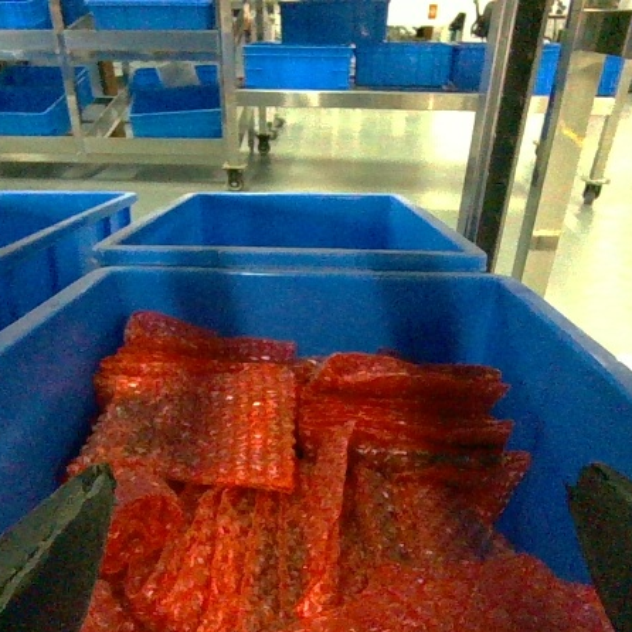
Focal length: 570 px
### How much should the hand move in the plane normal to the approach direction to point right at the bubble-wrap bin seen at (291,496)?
0.3 in to the left; 6.6 in down

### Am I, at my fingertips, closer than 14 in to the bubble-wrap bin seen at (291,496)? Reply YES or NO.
YES

